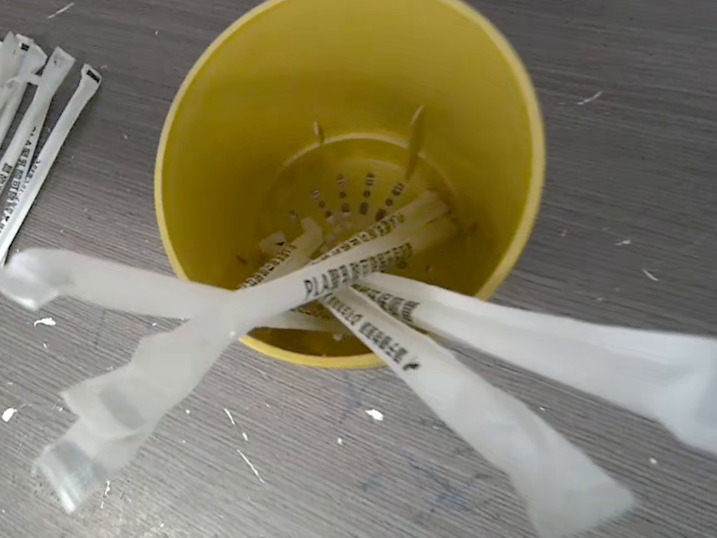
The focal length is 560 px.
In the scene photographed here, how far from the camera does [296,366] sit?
32.0 centimetres

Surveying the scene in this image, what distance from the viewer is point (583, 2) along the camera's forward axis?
346mm

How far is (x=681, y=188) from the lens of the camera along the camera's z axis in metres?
0.326

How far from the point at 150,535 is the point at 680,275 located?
0.987ft

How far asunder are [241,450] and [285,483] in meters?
0.029

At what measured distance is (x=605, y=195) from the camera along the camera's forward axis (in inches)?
12.89

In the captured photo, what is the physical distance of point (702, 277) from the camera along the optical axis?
31.8 centimetres

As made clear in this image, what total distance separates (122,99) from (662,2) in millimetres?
309

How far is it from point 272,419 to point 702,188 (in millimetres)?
237

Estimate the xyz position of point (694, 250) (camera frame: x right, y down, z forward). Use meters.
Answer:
(0.151, -0.008, 0.321)

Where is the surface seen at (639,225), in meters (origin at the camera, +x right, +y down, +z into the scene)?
(0.130, -0.020, 0.324)

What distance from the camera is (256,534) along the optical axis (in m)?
0.306

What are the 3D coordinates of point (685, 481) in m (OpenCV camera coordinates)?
(0.139, 0.089, 0.304)

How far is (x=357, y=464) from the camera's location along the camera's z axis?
0.310 m

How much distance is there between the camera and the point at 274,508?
30.8cm

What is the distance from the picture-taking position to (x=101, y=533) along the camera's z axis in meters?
0.310

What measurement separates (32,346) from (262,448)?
6.49 inches
